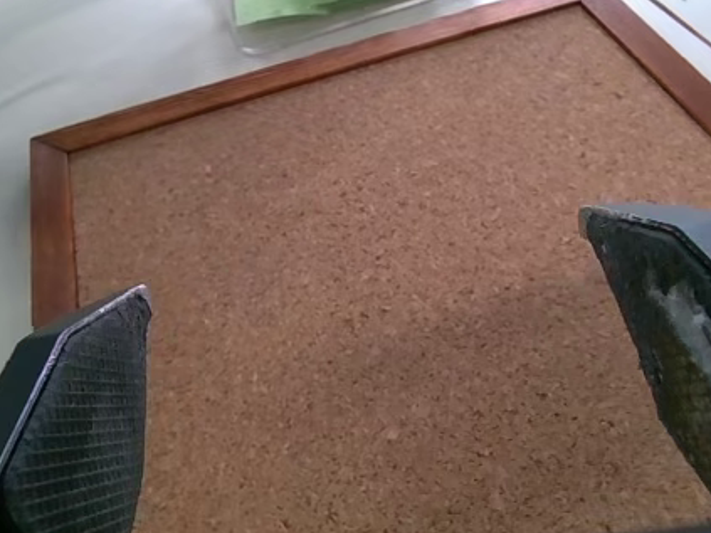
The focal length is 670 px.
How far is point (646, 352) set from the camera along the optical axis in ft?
0.298

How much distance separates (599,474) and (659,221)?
0.138 meters

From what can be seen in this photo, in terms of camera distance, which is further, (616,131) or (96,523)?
(616,131)

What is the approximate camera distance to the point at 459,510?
7.63 inches

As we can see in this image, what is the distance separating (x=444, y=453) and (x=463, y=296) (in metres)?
0.057

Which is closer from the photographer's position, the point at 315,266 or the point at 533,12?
the point at 315,266

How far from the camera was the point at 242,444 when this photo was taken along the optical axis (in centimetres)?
20.6

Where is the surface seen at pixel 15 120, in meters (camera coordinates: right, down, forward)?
(-0.181, -0.078, 0.337)

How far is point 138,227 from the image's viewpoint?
0.878 feet

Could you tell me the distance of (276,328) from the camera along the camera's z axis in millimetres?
230

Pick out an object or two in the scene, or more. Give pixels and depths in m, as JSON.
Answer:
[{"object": "box", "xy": [279, 2], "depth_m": 0.357}]

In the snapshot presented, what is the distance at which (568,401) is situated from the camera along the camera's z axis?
214 mm

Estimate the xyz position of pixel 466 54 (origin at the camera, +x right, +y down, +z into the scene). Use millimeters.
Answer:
(53, -101, 318)

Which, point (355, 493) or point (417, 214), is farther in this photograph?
point (417, 214)

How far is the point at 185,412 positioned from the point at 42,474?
15.3 cm

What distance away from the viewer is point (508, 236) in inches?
9.92

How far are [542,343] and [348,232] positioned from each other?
0.080 m

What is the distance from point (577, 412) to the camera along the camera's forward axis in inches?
8.33
